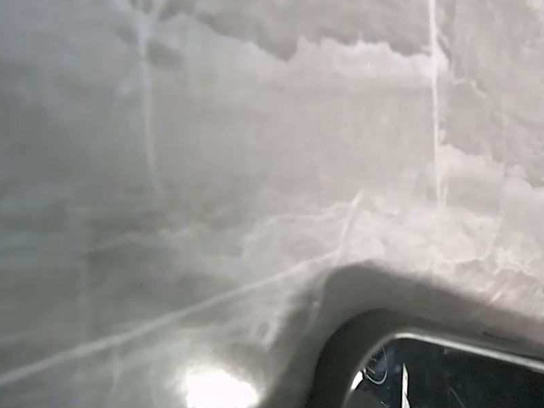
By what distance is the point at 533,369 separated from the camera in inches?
4.34

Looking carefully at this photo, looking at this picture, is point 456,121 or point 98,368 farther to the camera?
point 456,121

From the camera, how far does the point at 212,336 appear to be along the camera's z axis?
8.2 cm

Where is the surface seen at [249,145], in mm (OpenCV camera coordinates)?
(-3, -9, 80)

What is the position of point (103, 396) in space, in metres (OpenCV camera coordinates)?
(-0.026, 0.029, 0.075)

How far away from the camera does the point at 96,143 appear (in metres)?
0.070

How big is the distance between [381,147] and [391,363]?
0.139 feet

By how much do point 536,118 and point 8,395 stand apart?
0.415ft

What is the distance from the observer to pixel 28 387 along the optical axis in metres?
0.070

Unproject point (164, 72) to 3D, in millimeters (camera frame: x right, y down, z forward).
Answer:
(-15, -17, 72)

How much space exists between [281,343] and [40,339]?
0.040 metres

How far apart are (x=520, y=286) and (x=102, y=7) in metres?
0.122

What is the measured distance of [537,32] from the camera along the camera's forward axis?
0.110 metres

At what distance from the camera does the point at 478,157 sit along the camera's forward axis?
0.353 feet

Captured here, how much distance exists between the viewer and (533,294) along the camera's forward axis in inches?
5.13

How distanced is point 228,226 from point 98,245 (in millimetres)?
20

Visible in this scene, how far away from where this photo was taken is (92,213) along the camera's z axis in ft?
0.232

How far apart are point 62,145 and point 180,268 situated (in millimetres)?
23

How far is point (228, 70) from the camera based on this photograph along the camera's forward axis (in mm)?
76
